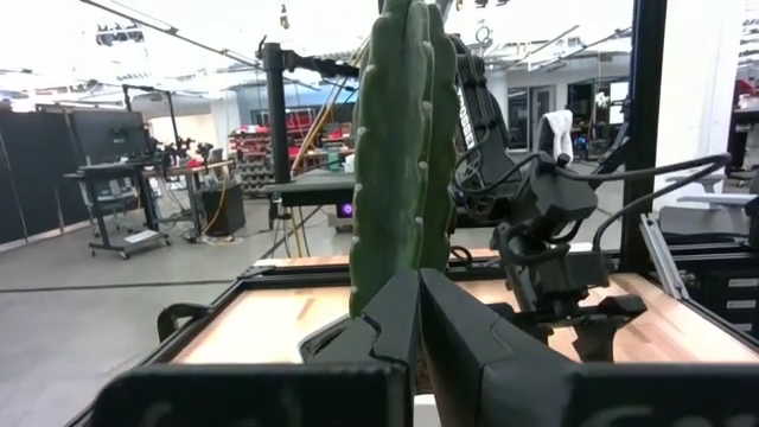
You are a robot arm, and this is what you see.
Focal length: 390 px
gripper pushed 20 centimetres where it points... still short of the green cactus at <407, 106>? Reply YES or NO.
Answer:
NO
